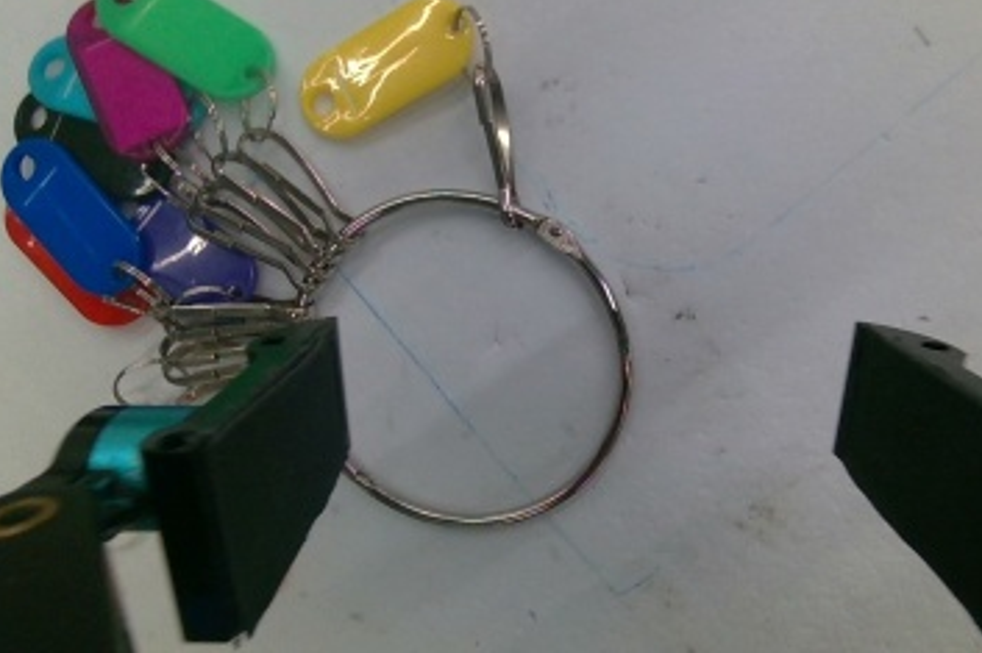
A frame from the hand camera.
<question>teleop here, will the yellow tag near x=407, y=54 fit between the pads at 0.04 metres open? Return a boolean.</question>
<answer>True</answer>
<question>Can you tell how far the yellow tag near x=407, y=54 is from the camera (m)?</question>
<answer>0.148 metres.</answer>
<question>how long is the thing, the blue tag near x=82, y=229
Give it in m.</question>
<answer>0.047 metres.</answer>
